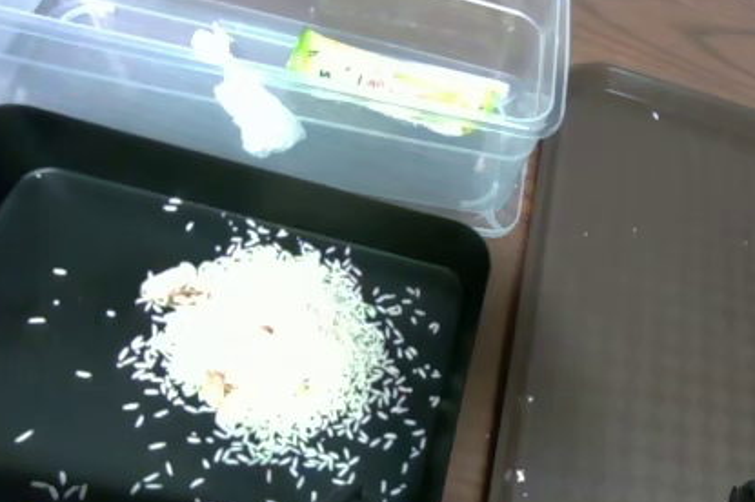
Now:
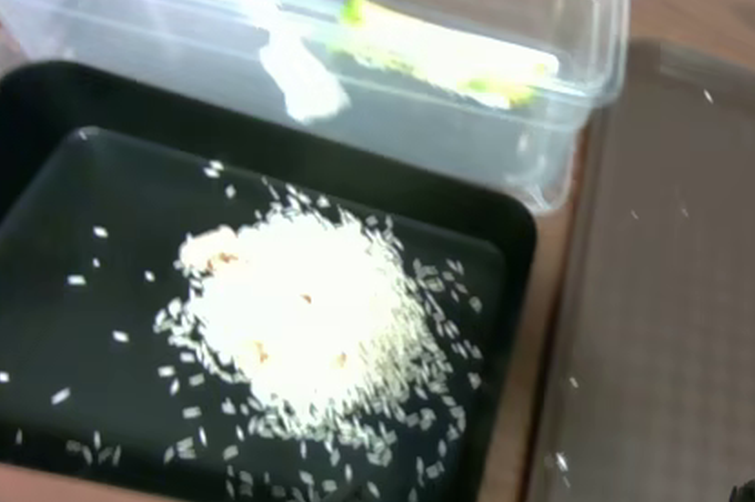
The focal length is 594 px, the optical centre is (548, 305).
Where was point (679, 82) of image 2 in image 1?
[627, 103]
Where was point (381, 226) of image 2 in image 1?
[339, 255]
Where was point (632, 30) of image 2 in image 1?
[578, 58]
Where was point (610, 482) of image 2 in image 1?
[567, 493]
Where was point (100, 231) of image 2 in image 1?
[60, 272]
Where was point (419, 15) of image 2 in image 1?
[372, 45]
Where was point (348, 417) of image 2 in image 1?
[312, 442]
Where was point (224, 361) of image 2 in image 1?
[188, 393]
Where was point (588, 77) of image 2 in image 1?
[535, 106]
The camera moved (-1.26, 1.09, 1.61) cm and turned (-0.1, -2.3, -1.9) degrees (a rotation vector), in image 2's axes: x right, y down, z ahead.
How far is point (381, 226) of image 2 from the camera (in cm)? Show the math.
Same point in image 1: (339, 255)
Lens distortion: small
With the camera's turn undone = (339, 255) rotated by (0.1, 2.3, 1.9) degrees = (367, 248)
Shift in y = 248 - 226 = 22 px
Pixels from centre = 248 - 305 = -57 px
Depth = (focal length × move down - pixels from centre × move ahead) / shift = (594 × 1.09 - (-57) × 1.61) / 22 = (647.46 - (-91.77)) / 22 = 739.23 / 22 = 33.6 cm
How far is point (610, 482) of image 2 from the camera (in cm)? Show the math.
Same point in image 1: (567, 493)
Lens distortion: small
With the camera's turn undone = (567, 493) rotated by (0.1, 2.3, 1.9) degrees = (585, 493)
Shift in x = 585 - 610 = -25 px
Pixels from centre = 585 - 548 = 37 px
Depth = (focal length × move right - pixels from centre × move ahead) / shift = (594 × (-1.26) - 37 × 1.61) / (-25) = (-748.44 - 59.57) / (-25) = -808.01 / (-25) = 32.3 cm
